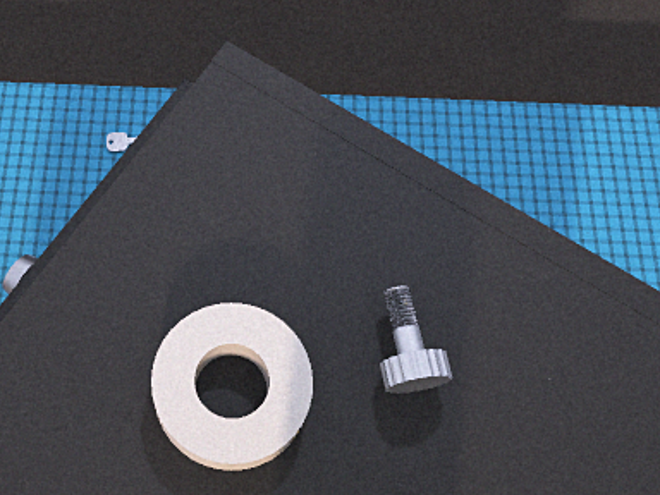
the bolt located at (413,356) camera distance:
40.1 centimeters
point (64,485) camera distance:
39.1 centimeters
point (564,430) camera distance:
42.7 centimeters
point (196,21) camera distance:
98.0 centimeters
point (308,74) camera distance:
108.7 centimeters
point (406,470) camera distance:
41.2 centimeters
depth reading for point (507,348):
43.8 centimeters
